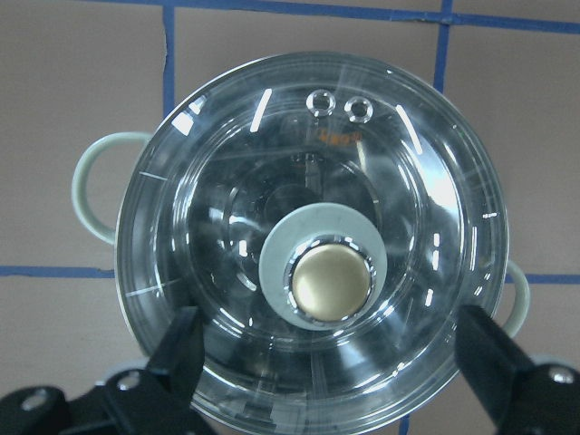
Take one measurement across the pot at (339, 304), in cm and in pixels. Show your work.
Real size ≈ 23.5 cm
Opposite edges: (134, 334), (487, 157)
Size in the image = √((487 − 134)² + (334 − 157)²) = 395 px
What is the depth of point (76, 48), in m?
0.355
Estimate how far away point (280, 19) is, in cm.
36.3
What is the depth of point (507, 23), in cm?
37.7
